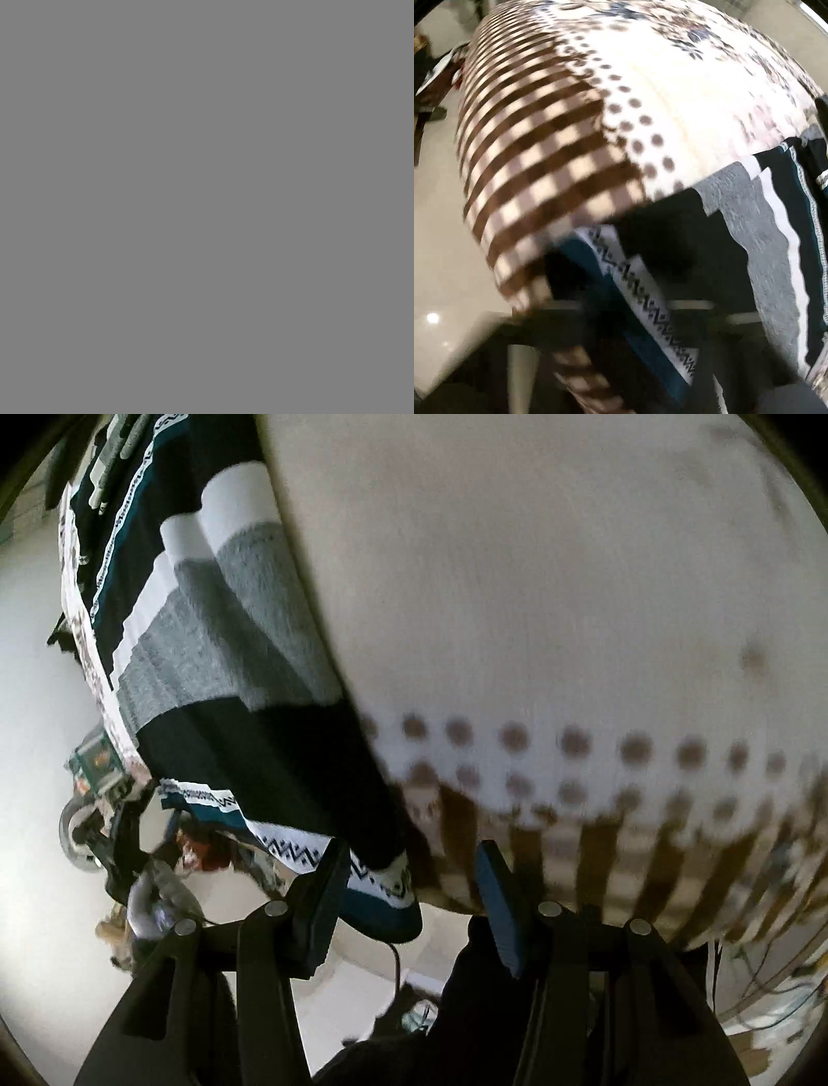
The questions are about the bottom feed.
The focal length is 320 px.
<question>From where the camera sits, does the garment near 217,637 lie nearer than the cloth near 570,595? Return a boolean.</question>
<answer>False</answer>
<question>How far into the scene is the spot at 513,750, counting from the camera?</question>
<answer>0.098 m.</answer>
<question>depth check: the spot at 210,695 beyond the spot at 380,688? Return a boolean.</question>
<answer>True</answer>
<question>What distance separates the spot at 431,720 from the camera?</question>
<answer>0.107 m.</answer>
